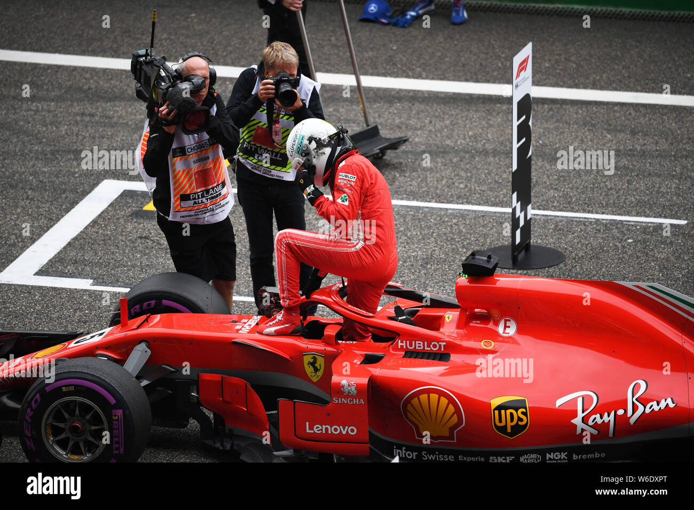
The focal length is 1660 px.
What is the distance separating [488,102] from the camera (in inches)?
820

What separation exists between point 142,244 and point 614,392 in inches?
281

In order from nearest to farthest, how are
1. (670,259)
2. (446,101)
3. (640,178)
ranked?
(670,259), (640,178), (446,101)

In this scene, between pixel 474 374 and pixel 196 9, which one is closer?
pixel 474 374

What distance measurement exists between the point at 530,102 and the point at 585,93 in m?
7.74

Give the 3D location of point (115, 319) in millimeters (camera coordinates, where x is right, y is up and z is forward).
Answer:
(-1444, -401, 10328)

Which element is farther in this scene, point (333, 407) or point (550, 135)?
point (550, 135)

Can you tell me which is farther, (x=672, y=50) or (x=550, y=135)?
(x=672, y=50)

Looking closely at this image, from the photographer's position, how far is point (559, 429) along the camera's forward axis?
8.13 meters

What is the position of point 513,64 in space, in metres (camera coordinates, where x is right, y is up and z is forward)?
(1.36, 1.55, 13.48)

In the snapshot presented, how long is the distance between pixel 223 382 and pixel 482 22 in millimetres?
17285

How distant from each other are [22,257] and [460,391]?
6672mm

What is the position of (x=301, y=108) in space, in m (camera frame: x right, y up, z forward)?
(-0.30, 0.96, 10.87)

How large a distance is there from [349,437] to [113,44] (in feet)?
52.6

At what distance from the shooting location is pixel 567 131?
1925 centimetres

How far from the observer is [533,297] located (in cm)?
888

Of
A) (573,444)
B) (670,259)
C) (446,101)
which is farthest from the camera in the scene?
(446,101)

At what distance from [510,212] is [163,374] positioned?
7.32 metres

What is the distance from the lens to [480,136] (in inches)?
752

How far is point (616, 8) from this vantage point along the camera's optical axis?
1018 inches

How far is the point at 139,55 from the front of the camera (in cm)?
1027

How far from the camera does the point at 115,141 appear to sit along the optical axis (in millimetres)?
18578

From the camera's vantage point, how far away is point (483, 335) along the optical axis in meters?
8.93
